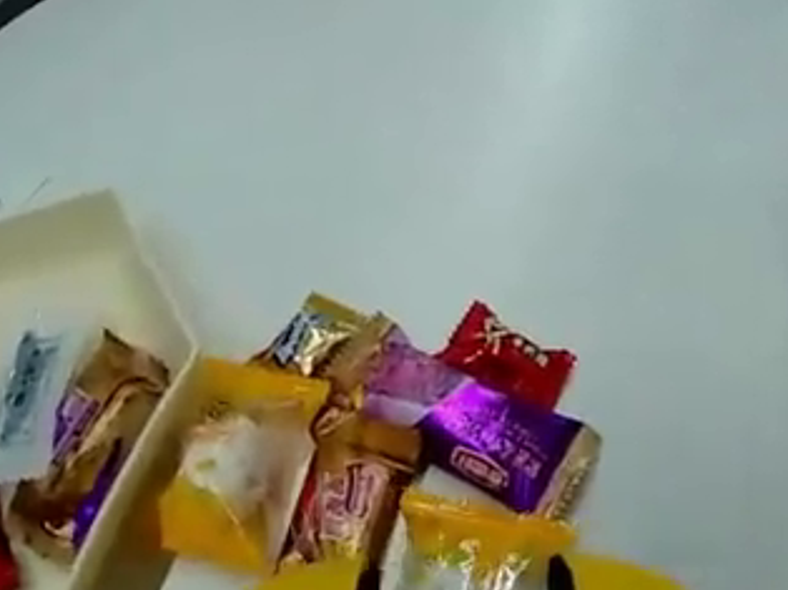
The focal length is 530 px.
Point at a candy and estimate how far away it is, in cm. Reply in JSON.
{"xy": [485, 347], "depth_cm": 18.3}
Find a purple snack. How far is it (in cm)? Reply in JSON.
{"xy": [513, 448], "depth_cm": 15.5}
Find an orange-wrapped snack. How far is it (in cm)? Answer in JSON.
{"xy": [475, 561], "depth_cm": 13.5}
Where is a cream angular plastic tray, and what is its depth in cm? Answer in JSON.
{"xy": [66, 264], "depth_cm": 20.1}
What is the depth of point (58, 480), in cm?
13.2
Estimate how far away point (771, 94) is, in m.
0.335
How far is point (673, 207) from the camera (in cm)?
24.3
